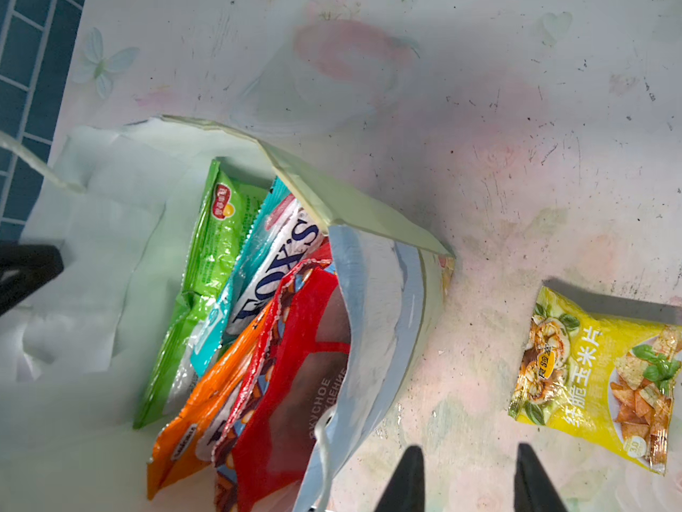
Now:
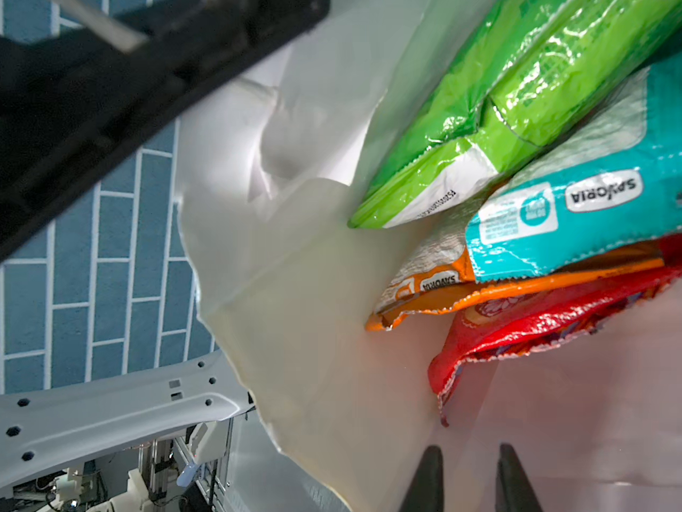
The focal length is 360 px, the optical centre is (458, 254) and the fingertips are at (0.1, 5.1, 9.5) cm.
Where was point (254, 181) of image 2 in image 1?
[20, 365]
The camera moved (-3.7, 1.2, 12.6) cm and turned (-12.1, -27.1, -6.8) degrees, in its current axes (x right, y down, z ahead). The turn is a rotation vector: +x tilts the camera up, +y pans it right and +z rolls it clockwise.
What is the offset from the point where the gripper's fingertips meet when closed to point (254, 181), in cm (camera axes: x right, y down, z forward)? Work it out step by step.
Same point in image 1: (20, 365)
Lens distortion: small, but non-square pixels can throw off triangulation
Depth by eye ≈ 10.5 cm
Right of the camera = (x - centre x) · depth / focal length = (254 - 458) · 10.5 / 360 = -6.0 cm
Down from the camera = (y - centre y) · depth / focal length = (181 - 254) · 10.5 / 360 = -2.1 cm
From the fingertips = (right, down, depth) - fingertips = (-6.0, -2.1, 10.5) - (0.1, 5.1, 9.5) = (-6.1, -7.2, 1.0) cm
Between the fingers? no
